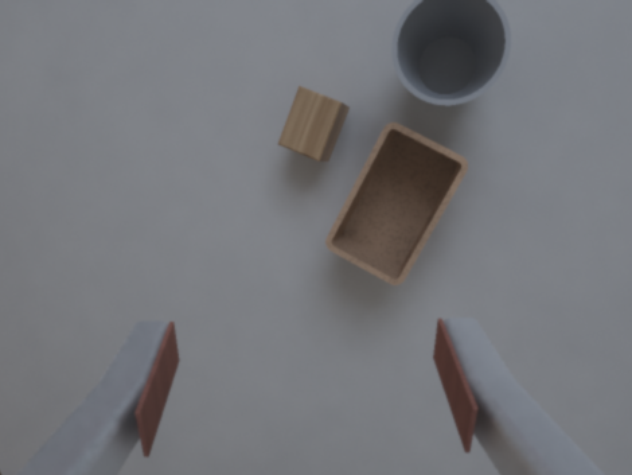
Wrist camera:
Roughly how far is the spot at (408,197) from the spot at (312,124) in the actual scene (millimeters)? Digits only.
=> 79
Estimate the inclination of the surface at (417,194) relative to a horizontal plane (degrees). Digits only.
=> 0
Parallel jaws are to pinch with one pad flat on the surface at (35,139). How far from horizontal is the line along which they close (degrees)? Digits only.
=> 90
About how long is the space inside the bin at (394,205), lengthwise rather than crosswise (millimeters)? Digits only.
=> 76
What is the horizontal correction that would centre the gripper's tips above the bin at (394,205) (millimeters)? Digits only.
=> 20
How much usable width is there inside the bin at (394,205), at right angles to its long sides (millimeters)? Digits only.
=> 45
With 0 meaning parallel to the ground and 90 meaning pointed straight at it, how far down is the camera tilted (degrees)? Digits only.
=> 75
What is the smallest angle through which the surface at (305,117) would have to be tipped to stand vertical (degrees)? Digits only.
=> 90
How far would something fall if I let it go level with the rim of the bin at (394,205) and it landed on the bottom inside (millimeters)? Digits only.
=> 46
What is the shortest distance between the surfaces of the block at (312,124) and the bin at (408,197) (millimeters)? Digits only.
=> 27
